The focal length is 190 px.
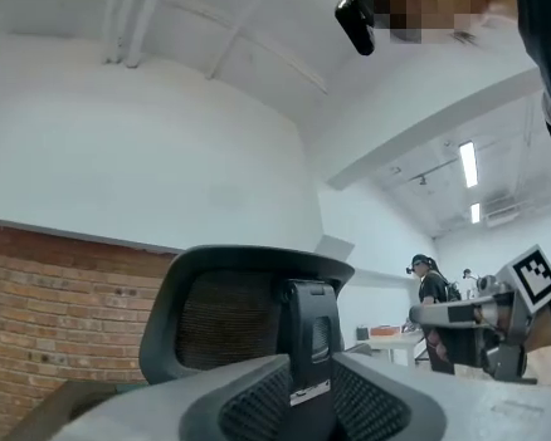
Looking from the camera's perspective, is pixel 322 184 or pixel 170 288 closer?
pixel 170 288

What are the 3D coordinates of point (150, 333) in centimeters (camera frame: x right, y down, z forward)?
(-15.3, 12.5, 18.0)

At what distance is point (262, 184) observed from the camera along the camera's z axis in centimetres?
141.3

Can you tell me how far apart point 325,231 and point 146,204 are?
1.063m

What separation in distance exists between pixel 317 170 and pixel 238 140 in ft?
2.259

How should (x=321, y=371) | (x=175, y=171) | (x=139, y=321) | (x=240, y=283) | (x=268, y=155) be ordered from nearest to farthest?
(x=321, y=371) < (x=240, y=283) < (x=139, y=321) < (x=175, y=171) < (x=268, y=155)

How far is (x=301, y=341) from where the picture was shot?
6.09 inches

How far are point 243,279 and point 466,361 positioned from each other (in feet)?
0.956

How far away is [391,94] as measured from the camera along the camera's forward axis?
1.117m

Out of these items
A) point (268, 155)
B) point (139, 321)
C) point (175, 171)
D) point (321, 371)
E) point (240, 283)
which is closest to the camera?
point (321, 371)

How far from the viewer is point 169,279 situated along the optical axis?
0.648 ft

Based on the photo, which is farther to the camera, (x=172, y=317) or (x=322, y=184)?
(x=322, y=184)

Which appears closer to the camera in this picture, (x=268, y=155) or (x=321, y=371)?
(x=321, y=371)

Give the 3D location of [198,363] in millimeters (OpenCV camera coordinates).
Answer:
(-100, 167, 182)

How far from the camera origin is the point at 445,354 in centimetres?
14.0

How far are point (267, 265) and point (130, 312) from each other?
3.259ft

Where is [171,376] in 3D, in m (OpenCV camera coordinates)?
(-0.127, 0.170, 0.160)

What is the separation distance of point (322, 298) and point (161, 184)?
1.112m

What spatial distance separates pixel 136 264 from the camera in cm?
87.4

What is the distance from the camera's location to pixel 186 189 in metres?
1.085

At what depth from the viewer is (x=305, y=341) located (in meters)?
0.156

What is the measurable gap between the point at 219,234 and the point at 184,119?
2.845 ft

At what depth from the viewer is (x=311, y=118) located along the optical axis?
1869 mm
